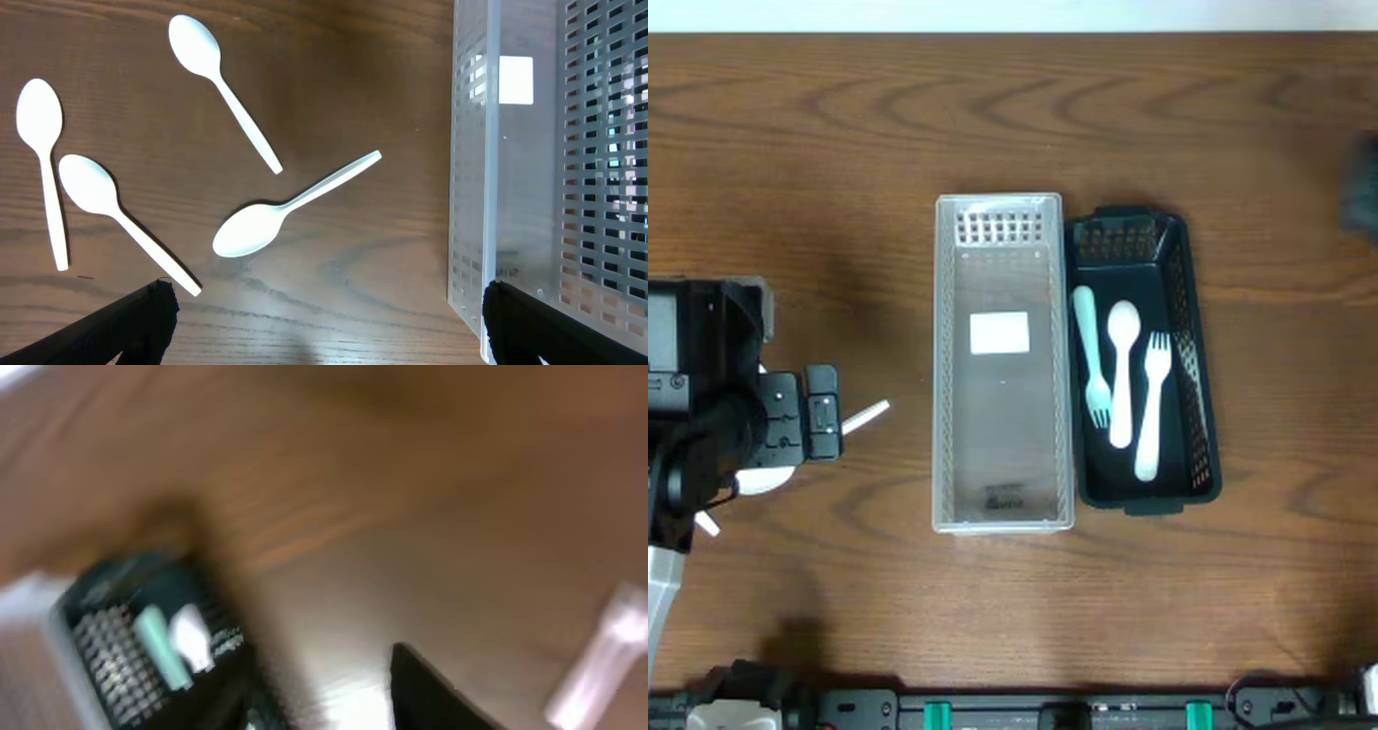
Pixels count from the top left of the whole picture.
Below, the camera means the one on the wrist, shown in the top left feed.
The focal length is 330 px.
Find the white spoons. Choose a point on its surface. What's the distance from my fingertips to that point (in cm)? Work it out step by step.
Where the fingertips would meet: pixel (324, 299), depth ≈ 9.5 cm
White spoons: pixel (243, 232), depth ≈ 29.4 cm
Forward = object depth - fingertip depth = 29.4 - 9.5 = 19.9 cm
Right of the fingertips ≈ -7.4 cm
Down from the fingertips ≈ 1.1 cm
Distance = √(forward² + right² + down²) = √(19.9² + (-7.4)² + 1.1²) = 21.3 cm
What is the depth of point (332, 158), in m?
0.301
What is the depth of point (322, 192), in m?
0.300
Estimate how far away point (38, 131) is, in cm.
28.5
